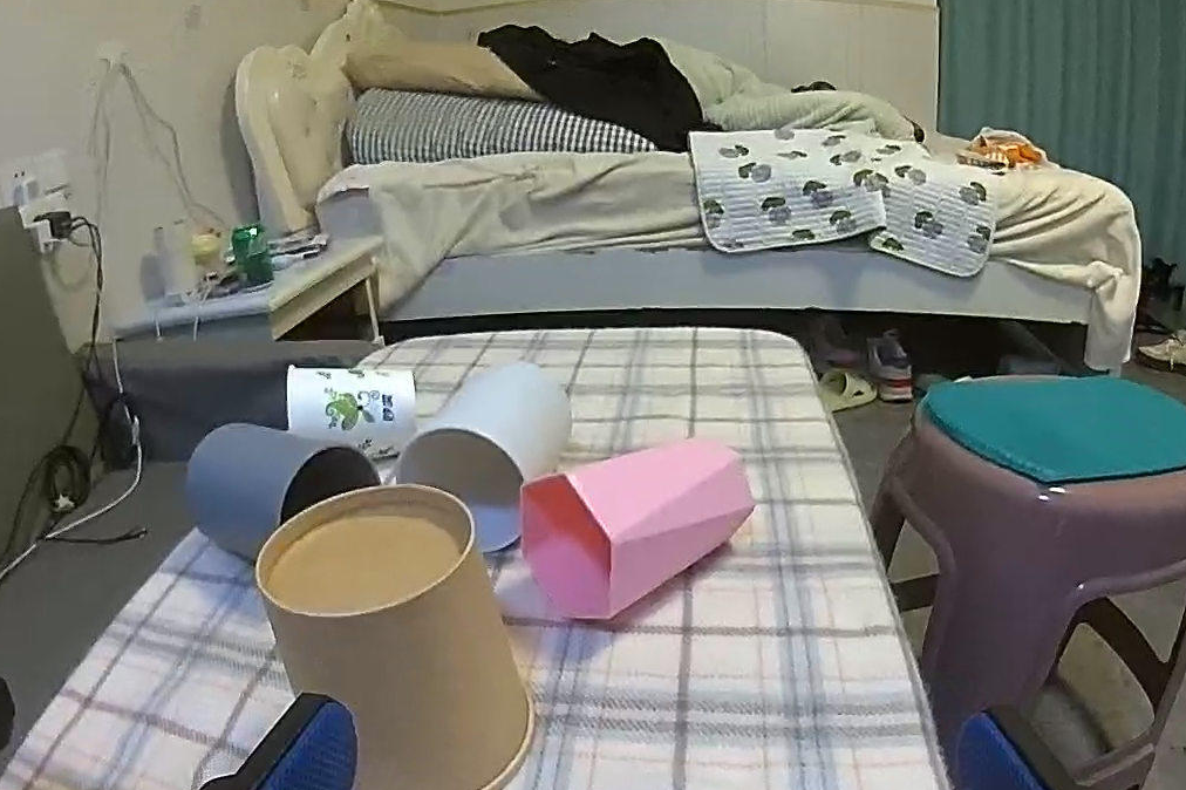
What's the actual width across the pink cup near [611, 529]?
57 millimetres
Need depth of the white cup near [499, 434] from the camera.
334 millimetres
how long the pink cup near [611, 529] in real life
108 millimetres
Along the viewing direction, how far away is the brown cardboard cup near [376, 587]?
205 millimetres
